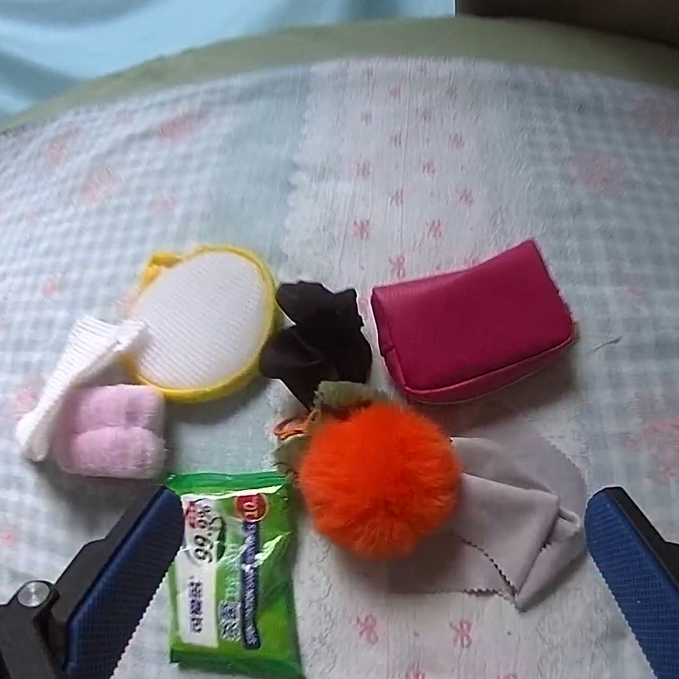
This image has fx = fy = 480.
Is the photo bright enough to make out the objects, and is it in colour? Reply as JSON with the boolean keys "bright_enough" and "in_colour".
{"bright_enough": true, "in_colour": true}
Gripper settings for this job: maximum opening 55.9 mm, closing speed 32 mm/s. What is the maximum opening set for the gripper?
The gripper's maximum opening is set to 55.9 mm.
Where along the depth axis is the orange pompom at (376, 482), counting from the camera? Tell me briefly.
Close to 19.2 centimeters.
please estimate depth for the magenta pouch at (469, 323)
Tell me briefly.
Close to 23.3 centimeters.
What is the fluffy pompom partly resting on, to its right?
A grey cloth
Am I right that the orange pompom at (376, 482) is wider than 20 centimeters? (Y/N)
N
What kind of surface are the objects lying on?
A patterned fabric cover
